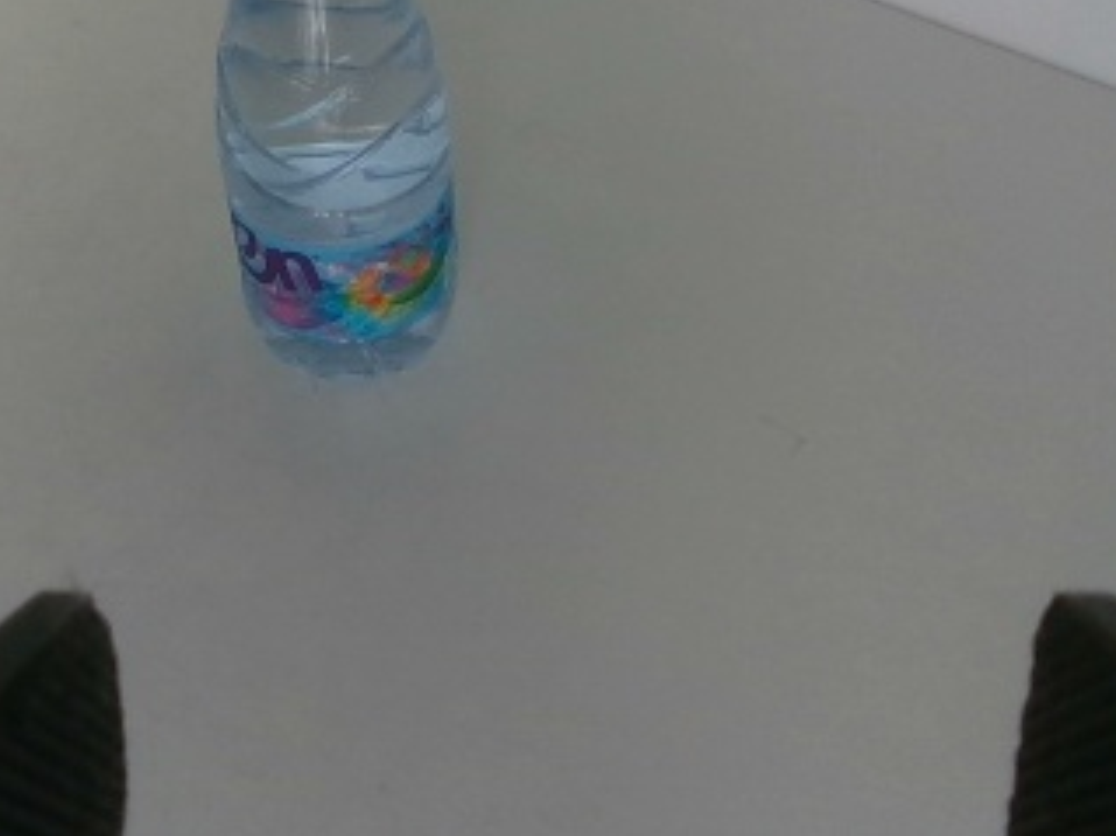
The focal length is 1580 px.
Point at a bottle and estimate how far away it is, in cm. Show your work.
Location: (334, 89)
Edges: (217, 108), (447, 91)
Span in pixels = sqrt((447 - 217)**2 + (108 - 91)**2) = 231 px
Real span ~ 6.1 cm
Distance = focal length * real span / span in pixels = 1580 * 6.1 / 231 = 41.7 cm
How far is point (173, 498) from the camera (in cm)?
46.6
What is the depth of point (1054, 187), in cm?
55.0
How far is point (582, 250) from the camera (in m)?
0.54
